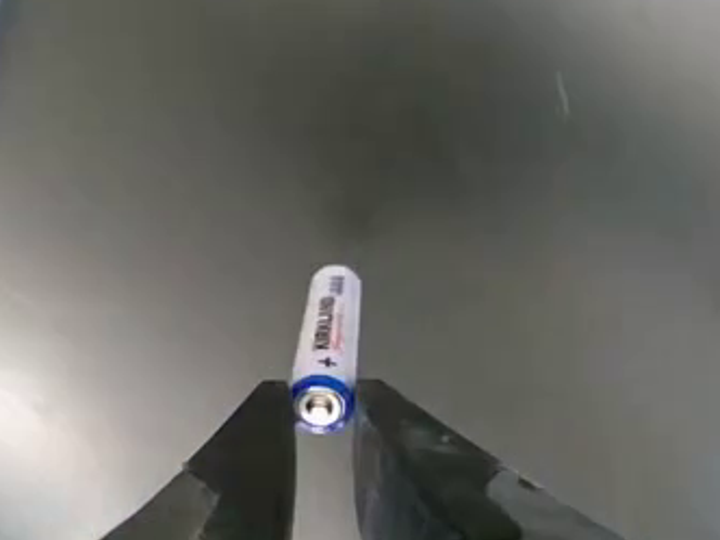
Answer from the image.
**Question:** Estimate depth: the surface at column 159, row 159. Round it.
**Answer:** 6 inches

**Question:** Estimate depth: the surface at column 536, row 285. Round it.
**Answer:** 6 inches

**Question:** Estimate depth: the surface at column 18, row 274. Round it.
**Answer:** 7 inches

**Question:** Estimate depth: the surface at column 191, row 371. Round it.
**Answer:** 7 inches

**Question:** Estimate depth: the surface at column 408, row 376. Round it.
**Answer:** 7 inches

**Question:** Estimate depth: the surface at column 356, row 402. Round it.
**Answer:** 4 inches

